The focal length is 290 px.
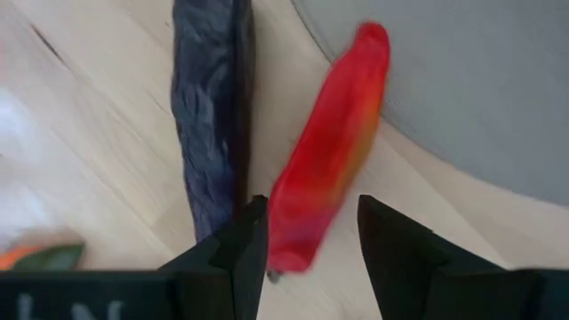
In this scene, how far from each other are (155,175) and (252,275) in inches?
5.02

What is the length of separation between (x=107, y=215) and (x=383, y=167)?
0.18 m

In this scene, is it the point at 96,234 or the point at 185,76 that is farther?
the point at 96,234

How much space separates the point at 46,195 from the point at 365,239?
0.723ft

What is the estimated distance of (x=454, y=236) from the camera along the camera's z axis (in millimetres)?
148

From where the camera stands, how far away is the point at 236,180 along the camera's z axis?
0.15 meters

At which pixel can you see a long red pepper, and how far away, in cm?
(331,151), 12.3 cm

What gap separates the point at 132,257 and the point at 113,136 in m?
0.08

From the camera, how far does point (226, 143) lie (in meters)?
0.14

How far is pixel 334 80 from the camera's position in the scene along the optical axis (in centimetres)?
12.0

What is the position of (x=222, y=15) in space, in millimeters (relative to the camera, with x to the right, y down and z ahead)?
(-25, -59, 119)

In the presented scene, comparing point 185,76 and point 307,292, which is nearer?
point 185,76

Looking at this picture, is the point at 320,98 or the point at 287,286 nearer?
the point at 320,98

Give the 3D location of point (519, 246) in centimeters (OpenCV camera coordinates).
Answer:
(11.8, 4.4, 14.2)

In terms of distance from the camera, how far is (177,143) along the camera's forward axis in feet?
0.56

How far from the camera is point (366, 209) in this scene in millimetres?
94

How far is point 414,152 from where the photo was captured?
144 millimetres

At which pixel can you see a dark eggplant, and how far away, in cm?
[212,116], 13.0 cm

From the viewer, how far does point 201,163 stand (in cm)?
13.8
